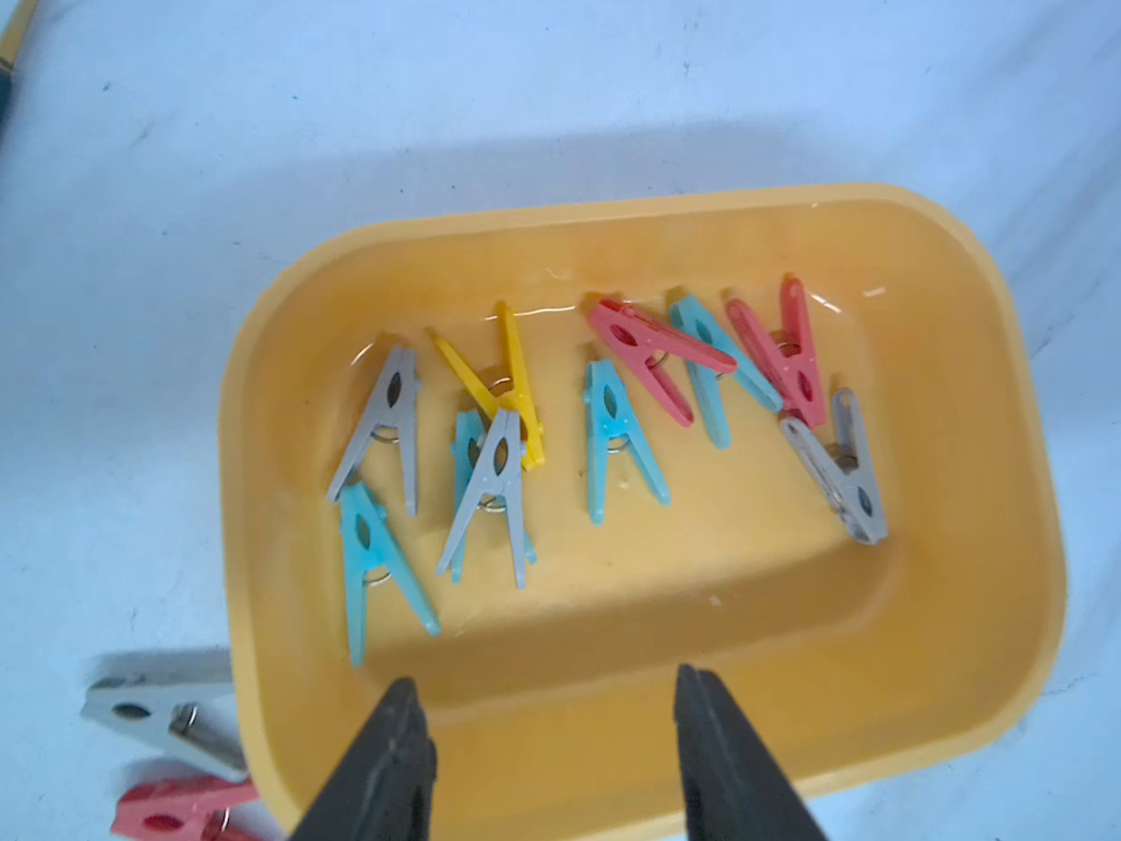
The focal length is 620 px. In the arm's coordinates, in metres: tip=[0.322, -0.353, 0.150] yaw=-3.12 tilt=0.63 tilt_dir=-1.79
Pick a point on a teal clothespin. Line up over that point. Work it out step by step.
Teal clothespin: at (693, 318)
Going straight down, the gripper lands at: (468, 553)
Error right in the picture ≈ 0.085 m
Error up in the picture ≈ 0.080 m
Picture right, in the arm's axes = (cos(yaw), sin(yaw)) = (cos(-3.12), sin(-3.12)) = (-1.000, -0.022)
Picture up, in the arm's axes = (-sin(yaw), cos(yaw)) = (0.022, -1.000)
Move = error right × picture right + error up × picture up = 0.085 × (-1.000, -0.022) + 0.080 × (0.022, -1.000) = (-0.083, -0.082) m
Target = tip + move = (0.322, -0.353) + (-0.083, -0.082) = (0.239, -0.435) m
Distance to move = √((-0.083)² + (-0.082)²) = 0.117 m
Lined up before the move (within 0.02 m)? 0.117 ≥ 0.02, so no
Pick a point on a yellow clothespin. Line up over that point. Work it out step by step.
Yellow clothespin: at (516, 398)
Going straight down, the gripper lands at: (468, 553)
Error right in the picture ≈ 0.016 m
Error up in the picture ≈ 0.051 m
Picture right, in the arm's axes = (cos(yaw), sin(yaw)) = (cos(-3.12), sin(-3.12)) = (-1.000, -0.022)
Picture up, in the arm's axes = (-sin(yaw), cos(yaw)) = (0.022, -1.000)
Move = error right × picture right + error up × picture up = 0.016 × (-1.000, -0.022) + 0.051 × (0.022, -1.000) = (-0.015, -0.051) m
Target = tip + move = (0.322, -0.353) + (-0.015, -0.051) = (0.307, -0.404) m
Distance to move = √((-0.015)² + (-0.051)²) = 0.053 m
Lined up before the move (within 0.02 m)? 0.053 ≥ 0.02, so no
